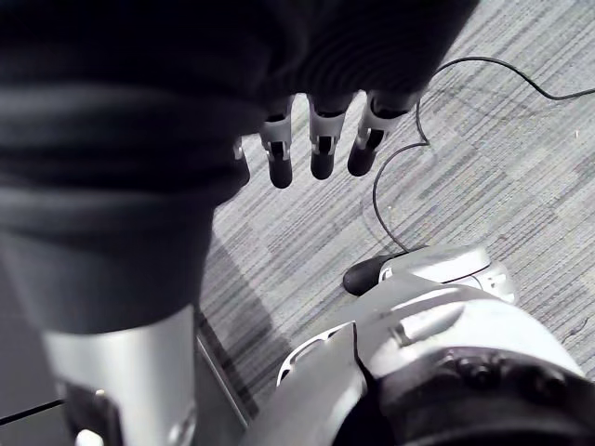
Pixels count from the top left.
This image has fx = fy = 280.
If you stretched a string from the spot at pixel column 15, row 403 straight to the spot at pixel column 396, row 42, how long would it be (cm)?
31.9 cm or so.
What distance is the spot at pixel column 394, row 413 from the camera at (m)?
0.092 m from the camera.
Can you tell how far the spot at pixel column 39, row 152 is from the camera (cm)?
Estimated at 4.1 cm.
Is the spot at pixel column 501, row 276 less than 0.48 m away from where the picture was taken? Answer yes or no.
Yes
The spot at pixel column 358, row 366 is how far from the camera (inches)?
Somewhere near 4.4 in.
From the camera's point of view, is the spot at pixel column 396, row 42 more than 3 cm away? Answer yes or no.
Yes
